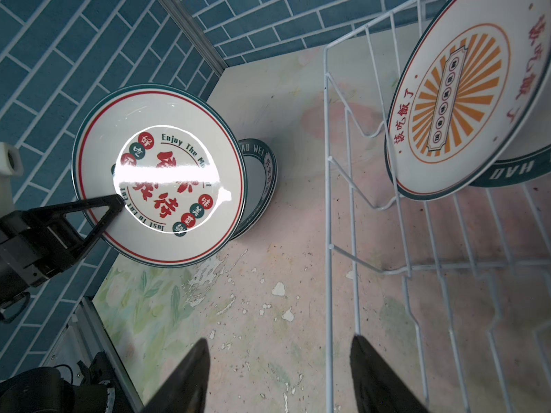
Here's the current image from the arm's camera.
- Depth to the spot at x=110, y=141, please. A rough figure will do.
- 26 cm
- How far is the sunburst plate at pixel x=459, y=96 from me, looking through this camera? A rough figure will do.
- 21 cm
- How far does the spot at x=283, y=245 lie from the point of view of this shot? A rough figure will do.
- 35 cm
- Give me the range from the camera to the green-rimmed plate at pixel x=259, y=168. A rough figure will do.
- 44 cm
- How far is the spot at x=433, y=330 from where the picture was taken? A rough figure will do.
- 22 cm
- The spot at x=180, y=385 and the spot at x=371, y=230: which is further from the camera?
- The spot at x=371, y=230
